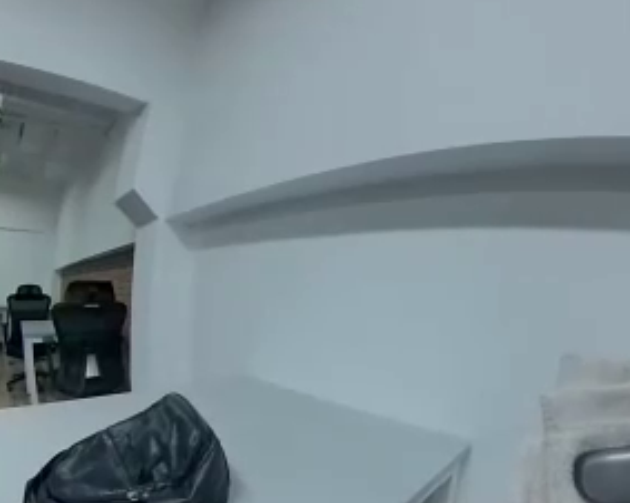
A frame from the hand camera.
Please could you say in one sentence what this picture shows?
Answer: It shows a pale indoor space with a shiny black item and a fluffy light-coloured item near the bottom, and an opening on the left onto a room with office chairs.
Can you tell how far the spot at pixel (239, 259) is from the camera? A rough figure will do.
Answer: ~159 cm
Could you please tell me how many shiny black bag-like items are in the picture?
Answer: Just one.
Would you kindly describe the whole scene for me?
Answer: The view shows a pale wall with a long recessed ledge, and a light surface below it where a shiny, crumpled black bag-like item rests. A fluffy, pale fabric-like item and part of a dark grey object are at the lower right. Through an opening on the left, another room can be seen with dark office chairs and a white table.
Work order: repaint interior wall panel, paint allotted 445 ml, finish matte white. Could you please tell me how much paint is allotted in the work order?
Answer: The work order allots 445 ml of paint.
